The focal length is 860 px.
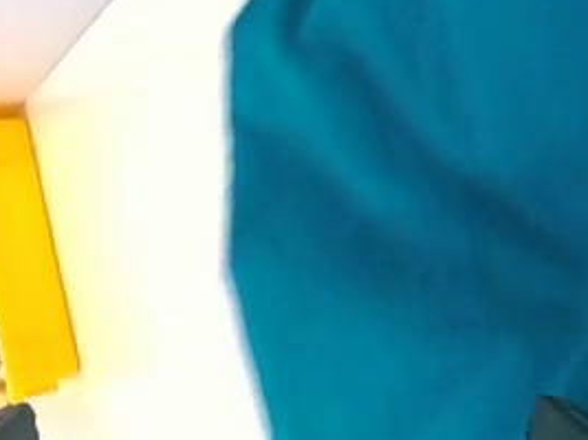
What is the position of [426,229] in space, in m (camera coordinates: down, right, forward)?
(0.002, 0.028, 0.185)

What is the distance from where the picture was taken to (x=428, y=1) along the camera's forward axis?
0.185 m

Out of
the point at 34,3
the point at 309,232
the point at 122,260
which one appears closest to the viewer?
the point at 309,232

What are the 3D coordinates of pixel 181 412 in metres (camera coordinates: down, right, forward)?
(0.122, -0.072, 0.538)

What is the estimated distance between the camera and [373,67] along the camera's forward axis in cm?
19.2

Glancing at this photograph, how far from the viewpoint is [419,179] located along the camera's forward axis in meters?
0.186

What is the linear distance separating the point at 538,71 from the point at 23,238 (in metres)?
0.590

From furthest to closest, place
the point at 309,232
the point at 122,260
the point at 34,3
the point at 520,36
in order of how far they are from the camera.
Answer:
the point at 122,260 > the point at 34,3 > the point at 309,232 > the point at 520,36

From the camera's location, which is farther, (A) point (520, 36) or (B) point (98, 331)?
(B) point (98, 331)

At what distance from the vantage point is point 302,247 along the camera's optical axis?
20.1cm

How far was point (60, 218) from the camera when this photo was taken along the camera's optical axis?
0.697 m

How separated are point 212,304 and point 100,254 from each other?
175mm

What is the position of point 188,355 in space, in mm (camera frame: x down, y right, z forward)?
(82, -65, 519)

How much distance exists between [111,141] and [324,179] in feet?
1.332

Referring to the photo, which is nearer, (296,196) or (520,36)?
(520,36)

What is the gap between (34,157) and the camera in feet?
2.370

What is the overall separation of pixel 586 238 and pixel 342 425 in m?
0.071

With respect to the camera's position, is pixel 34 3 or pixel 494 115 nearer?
pixel 494 115

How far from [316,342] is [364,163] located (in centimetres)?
4.3

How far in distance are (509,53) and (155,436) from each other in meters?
0.475

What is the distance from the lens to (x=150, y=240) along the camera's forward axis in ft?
1.781

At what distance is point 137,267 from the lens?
1.871 feet

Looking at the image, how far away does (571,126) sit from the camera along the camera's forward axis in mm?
163
